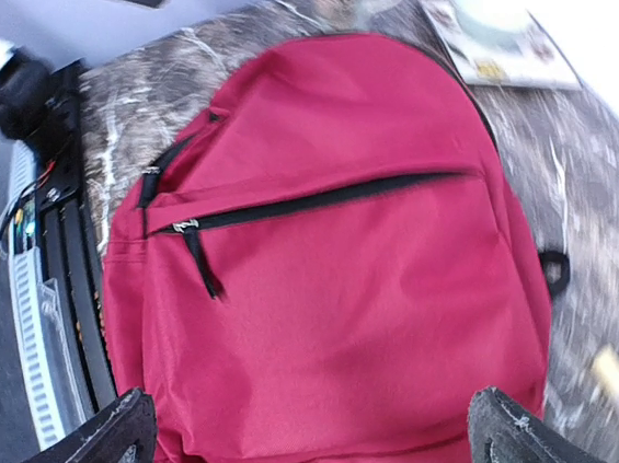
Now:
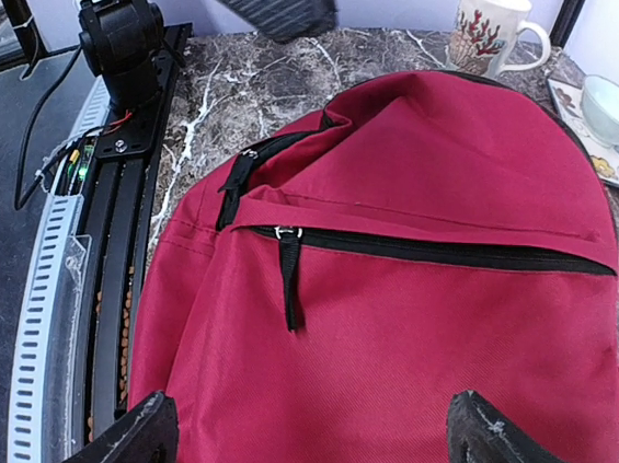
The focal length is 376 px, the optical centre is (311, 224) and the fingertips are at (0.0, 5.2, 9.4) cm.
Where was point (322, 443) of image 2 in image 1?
[268, 378]
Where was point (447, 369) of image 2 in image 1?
[345, 291]
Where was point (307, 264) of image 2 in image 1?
[208, 244]
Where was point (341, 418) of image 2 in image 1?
[275, 354]
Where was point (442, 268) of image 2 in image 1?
[316, 214]
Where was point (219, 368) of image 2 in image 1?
[171, 344]
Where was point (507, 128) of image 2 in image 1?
[367, 72]
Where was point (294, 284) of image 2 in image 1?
[204, 263]
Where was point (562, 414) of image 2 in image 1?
[458, 305]
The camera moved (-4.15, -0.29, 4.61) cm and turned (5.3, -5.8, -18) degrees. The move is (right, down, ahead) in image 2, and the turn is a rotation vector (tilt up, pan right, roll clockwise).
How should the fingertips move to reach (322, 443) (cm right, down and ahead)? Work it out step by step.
Same point in image 1: (268, 378)
Lens distortion: too large to triangulate
Depth by eye ≈ 15.6 cm
Right of the camera ≈ 0.5 cm
Down from the camera ≈ 10.3 cm
Offset = (right, down, depth) − fingertips = (0.5, 10.3, 15.6) − (0.0, 5.2, 9.4) = (0.5, 5.1, 6.2) cm
Between the fingers? no
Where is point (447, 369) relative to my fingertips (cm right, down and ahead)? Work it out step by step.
Same point in image 1: (345, 291)
Lens distortion: too large to triangulate
Depth by eye ≈ 16.1 cm
Right of the camera ≈ 6.5 cm
Down from the camera ≈ 6.9 cm
Offset = (right, down, depth) − fingertips = (6.5, 6.9, 16.1) − (0.0, 5.2, 9.4) = (6.5, 1.7, 6.7) cm
Between the fingers? no
